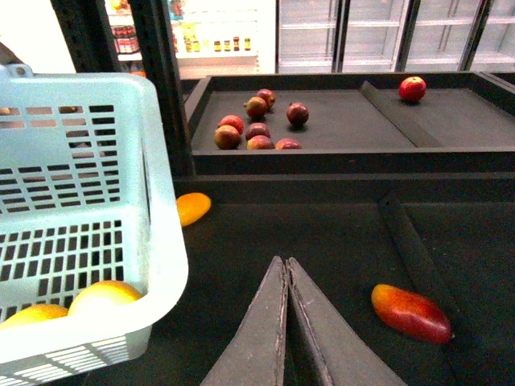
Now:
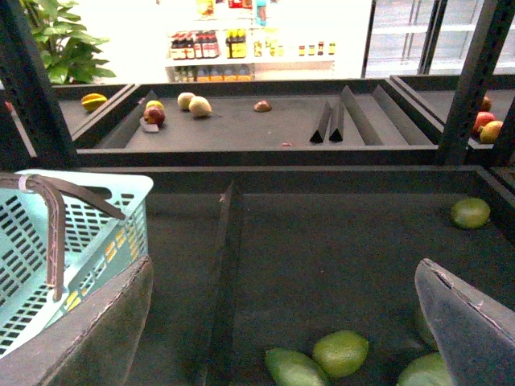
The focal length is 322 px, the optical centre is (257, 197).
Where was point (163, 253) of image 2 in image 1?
hidden
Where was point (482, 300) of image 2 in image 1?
on the gripper
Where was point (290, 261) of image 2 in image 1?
hidden
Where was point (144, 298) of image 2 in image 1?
on the gripper
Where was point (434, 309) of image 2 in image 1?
on the gripper
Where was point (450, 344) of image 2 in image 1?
on the gripper
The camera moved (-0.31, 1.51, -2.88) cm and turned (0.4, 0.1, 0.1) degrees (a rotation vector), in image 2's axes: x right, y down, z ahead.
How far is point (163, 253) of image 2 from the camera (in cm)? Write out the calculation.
In image 1: hidden, so can't triangulate
Depth ~ 68.3 cm
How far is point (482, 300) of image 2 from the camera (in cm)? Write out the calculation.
In image 1: it moves with the camera, so can't triangulate
Depth ~ 7.8 cm
